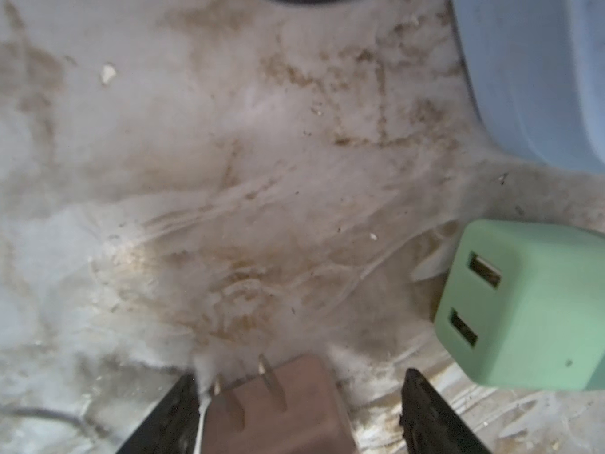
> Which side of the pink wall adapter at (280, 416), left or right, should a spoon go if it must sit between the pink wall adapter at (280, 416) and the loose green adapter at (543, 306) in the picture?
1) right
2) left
1
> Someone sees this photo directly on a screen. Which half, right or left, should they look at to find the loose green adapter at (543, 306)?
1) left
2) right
2
